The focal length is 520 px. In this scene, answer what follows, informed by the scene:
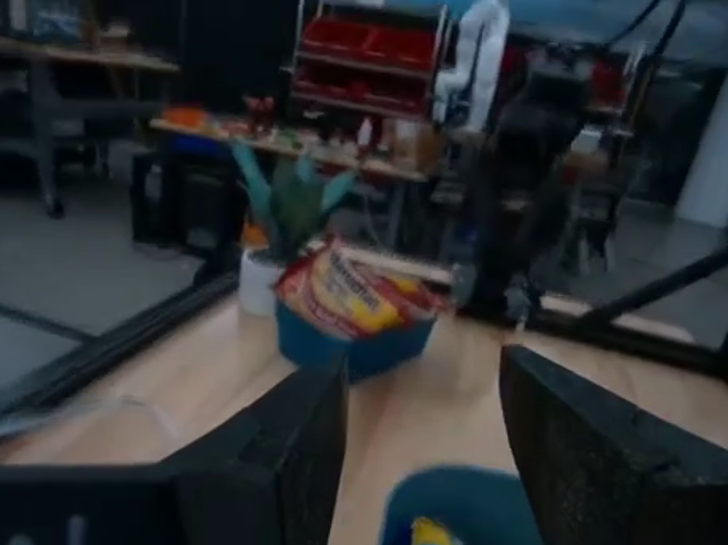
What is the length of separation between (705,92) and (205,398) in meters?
5.443

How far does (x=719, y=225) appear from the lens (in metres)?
4.665

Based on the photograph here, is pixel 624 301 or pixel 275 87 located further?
pixel 275 87

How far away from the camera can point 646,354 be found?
0.780 meters

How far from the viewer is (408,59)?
4.119 m

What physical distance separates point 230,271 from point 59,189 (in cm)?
435.6

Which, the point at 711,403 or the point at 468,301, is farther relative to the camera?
the point at 468,301

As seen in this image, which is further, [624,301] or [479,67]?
[479,67]

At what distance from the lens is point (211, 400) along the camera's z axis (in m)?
0.522

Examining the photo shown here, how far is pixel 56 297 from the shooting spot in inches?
106.40

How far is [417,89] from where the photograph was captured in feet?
13.557

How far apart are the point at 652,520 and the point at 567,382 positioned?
1.19 inches

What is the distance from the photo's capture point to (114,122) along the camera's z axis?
166.71 inches

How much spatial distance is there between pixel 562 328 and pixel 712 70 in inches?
195.05

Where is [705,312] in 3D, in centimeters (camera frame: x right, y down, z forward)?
(235.3, 27.9, 341.9)

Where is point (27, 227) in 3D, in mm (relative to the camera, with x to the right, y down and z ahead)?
(-2263, -303, 3530)

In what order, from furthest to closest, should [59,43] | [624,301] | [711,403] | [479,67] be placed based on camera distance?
[59,43] > [479,67] > [624,301] > [711,403]

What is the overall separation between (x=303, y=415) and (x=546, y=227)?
48.1 cm

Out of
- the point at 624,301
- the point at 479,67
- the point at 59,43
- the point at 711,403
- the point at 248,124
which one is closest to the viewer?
the point at 711,403

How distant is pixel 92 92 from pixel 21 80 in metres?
0.482

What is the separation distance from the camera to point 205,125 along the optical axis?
135.40 inches

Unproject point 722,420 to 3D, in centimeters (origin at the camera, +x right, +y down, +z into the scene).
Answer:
(46.6, 19.3, 63.9)

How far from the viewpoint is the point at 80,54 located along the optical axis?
12.617 ft
